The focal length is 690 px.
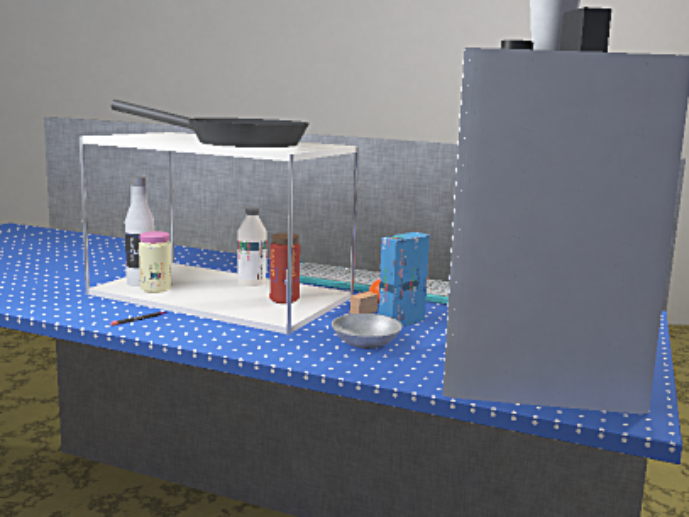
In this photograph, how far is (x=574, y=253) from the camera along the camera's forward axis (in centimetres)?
94.9

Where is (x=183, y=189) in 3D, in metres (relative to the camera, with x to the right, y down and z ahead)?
(-0.485, -0.211, 2.108)

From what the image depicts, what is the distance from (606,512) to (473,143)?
4.216 ft

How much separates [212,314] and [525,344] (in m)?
0.626

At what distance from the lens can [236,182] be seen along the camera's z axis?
2030 millimetres

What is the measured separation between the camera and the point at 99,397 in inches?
95.22

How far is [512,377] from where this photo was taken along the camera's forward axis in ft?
3.295

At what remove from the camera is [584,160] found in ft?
3.011

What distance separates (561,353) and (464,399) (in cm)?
15.7

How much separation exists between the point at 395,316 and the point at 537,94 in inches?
21.46

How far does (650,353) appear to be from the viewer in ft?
3.171

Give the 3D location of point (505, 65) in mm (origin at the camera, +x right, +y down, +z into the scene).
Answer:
(216, -259, 907)

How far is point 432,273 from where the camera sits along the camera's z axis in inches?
72.63

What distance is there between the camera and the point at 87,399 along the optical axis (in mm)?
2442

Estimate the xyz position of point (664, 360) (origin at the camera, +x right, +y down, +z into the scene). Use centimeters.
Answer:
(56.3, 17.9, 119.3)

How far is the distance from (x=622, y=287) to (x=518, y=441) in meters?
1.005

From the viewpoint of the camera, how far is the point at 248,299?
56.62 inches

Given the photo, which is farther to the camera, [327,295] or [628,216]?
[327,295]

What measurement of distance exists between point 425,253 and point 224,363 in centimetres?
43.6
